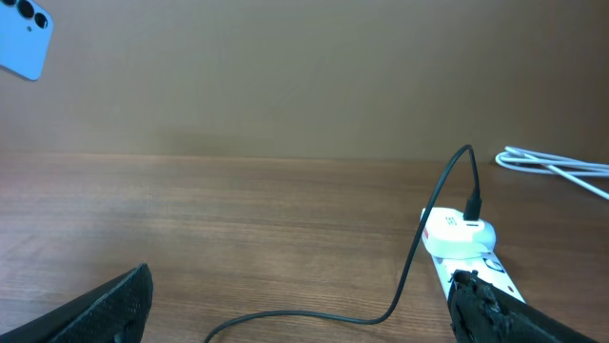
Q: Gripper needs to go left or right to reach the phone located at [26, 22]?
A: left
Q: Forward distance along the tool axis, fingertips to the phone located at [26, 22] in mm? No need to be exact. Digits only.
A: 224
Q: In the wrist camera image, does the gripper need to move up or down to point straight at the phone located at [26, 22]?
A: up
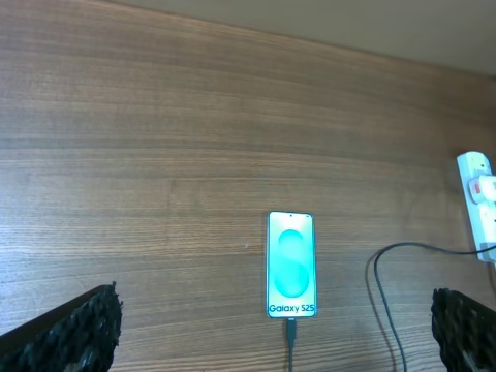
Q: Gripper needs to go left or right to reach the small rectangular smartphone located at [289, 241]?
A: right
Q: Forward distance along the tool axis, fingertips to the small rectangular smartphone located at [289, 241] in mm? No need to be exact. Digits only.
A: 329
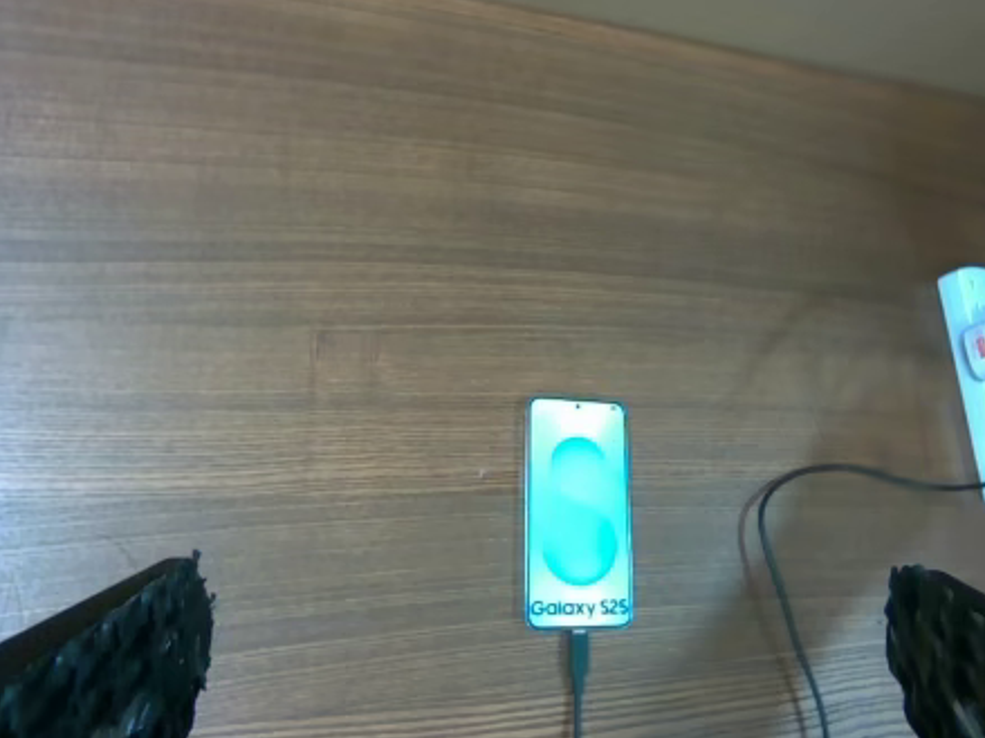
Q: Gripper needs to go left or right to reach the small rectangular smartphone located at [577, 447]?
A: right
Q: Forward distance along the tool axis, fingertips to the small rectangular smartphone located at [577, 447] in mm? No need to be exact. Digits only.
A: 336
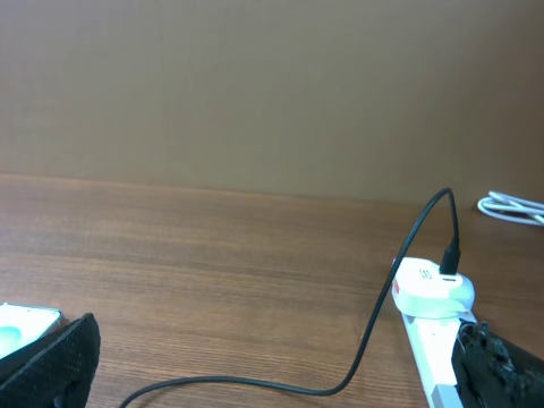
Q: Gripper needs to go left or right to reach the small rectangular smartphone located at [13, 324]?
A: left
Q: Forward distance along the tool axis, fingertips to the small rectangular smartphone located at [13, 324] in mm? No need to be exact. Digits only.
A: 178
